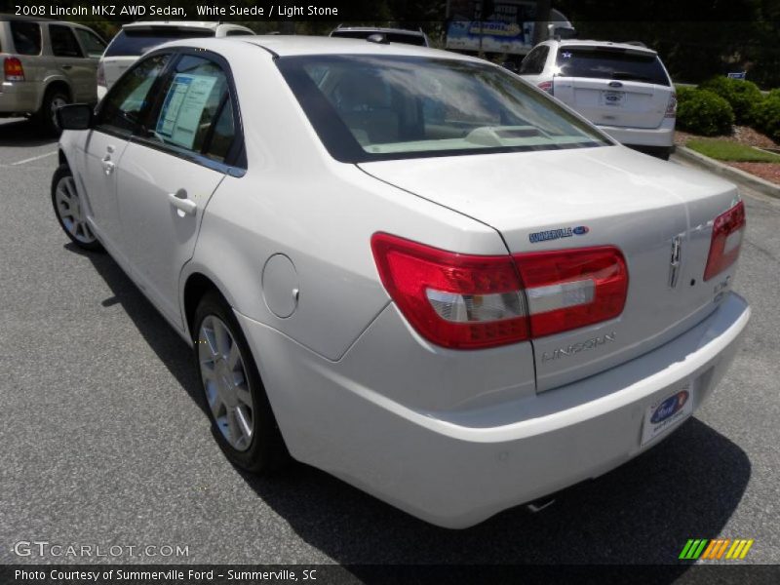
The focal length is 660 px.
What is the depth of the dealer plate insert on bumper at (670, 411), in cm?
212.3
